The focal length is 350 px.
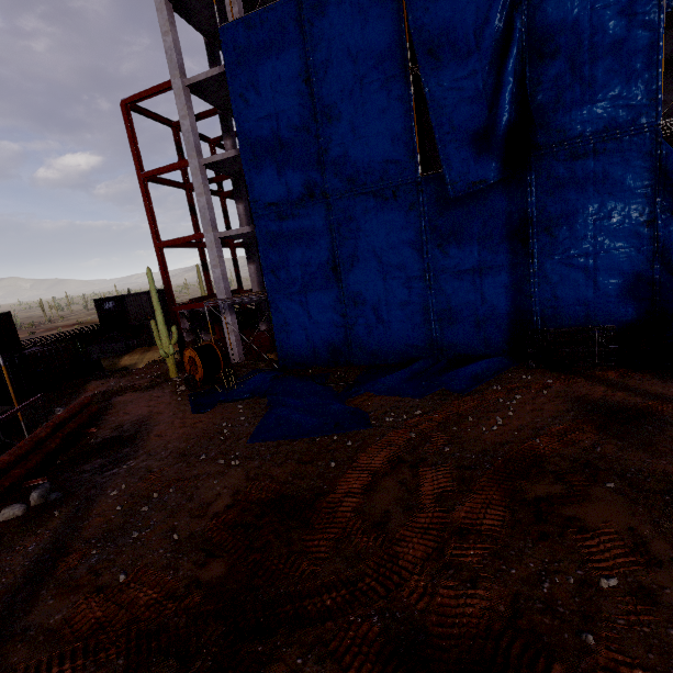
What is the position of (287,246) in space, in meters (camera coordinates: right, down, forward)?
(-2.40, -4.37, 16.95)

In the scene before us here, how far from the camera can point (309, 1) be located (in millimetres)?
14146

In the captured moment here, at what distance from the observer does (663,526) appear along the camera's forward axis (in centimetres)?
595

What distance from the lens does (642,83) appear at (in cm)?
1180

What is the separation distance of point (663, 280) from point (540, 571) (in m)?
12.8

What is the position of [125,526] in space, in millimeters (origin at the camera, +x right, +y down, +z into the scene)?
(-4857, 4366, 8096)

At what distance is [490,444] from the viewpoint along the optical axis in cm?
906

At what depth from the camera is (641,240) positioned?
12852 mm

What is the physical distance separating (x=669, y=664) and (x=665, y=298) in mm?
13162

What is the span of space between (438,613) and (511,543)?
70.7 inches

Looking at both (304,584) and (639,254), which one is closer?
(304,584)

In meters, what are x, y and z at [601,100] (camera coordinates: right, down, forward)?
(9.21, -8.23, 12.23)

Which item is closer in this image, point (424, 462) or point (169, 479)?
point (424, 462)

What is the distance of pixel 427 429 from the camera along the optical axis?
1019 cm

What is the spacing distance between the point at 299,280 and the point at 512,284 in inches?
372

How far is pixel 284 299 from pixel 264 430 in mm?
7792

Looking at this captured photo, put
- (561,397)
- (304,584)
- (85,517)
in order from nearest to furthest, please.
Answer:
1. (304,584)
2. (85,517)
3. (561,397)

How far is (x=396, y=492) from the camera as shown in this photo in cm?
790

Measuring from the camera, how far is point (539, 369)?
1346 cm

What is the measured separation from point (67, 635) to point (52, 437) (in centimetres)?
879

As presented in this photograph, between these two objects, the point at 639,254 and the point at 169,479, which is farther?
the point at 639,254

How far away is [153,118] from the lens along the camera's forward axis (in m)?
21.8

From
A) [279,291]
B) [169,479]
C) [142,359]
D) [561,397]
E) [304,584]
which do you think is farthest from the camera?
[142,359]
